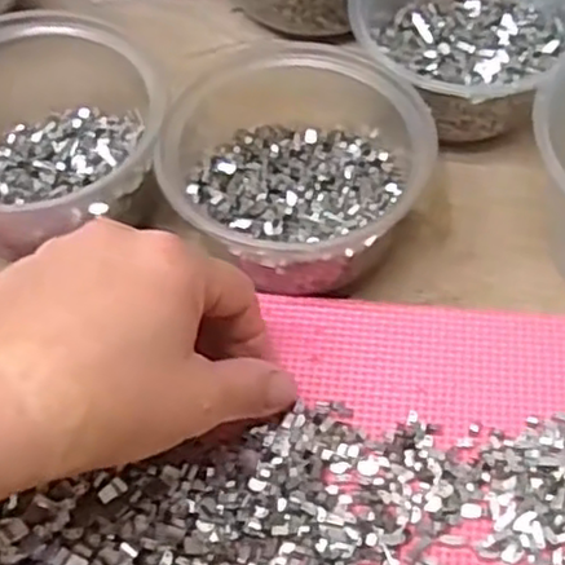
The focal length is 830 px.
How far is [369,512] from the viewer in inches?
11.82

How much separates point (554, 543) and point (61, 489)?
0.578 ft

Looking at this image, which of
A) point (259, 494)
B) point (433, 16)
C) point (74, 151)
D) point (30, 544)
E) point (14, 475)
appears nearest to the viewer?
point (14, 475)

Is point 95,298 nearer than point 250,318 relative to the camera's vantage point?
Yes

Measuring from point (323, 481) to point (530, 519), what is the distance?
7.8 centimetres

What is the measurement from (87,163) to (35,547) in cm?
18.1

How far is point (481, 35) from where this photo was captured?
0.432 m

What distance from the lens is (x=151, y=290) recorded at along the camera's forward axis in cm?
26.1

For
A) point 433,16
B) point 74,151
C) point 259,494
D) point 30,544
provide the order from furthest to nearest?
point 433,16 > point 74,151 > point 259,494 > point 30,544

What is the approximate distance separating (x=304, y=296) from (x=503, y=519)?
0.127 m

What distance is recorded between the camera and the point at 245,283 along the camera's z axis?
30.2cm

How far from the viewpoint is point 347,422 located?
0.325 meters

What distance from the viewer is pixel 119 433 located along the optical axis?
0.249 meters

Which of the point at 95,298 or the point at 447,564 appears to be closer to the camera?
the point at 95,298

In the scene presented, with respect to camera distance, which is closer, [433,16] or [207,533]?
[207,533]

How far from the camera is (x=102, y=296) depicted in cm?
25.6

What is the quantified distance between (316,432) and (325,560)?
5.1 centimetres

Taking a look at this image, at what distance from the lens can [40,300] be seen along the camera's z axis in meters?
0.256

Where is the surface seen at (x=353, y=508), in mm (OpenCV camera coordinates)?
(26, 84, 301)

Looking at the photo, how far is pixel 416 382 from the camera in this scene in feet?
1.105

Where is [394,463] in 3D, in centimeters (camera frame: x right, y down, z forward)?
(4.3, 6.9, 31.2)

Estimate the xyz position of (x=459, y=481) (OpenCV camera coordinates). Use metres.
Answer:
(0.067, 0.075, 0.305)

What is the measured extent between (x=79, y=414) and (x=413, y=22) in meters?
0.298
